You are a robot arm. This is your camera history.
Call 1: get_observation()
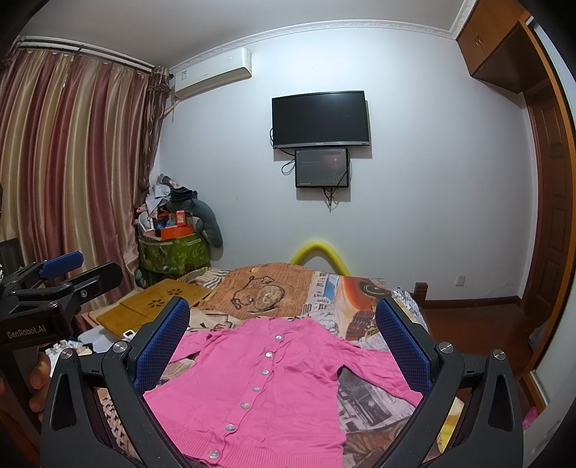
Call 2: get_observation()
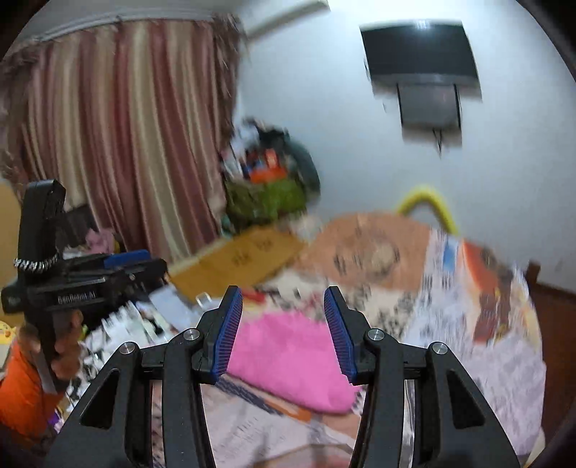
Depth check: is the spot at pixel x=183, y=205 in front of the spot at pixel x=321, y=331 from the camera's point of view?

No

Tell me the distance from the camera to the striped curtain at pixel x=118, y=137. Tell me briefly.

Depth: 3.9ft.

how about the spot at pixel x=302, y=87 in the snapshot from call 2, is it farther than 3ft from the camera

Yes

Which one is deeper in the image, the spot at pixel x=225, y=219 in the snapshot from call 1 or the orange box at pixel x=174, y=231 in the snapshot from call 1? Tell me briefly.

the spot at pixel x=225, y=219 in the snapshot from call 1

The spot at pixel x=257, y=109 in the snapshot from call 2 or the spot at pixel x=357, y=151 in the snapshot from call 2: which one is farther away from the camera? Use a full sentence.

The spot at pixel x=257, y=109 in the snapshot from call 2 is the more distant one.

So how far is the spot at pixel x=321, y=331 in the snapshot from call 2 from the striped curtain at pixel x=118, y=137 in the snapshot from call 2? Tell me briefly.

Roughly 5.8ft.

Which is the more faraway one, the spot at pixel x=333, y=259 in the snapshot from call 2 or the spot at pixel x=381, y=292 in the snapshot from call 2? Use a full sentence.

The spot at pixel x=333, y=259 in the snapshot from call 2 is the farther one.

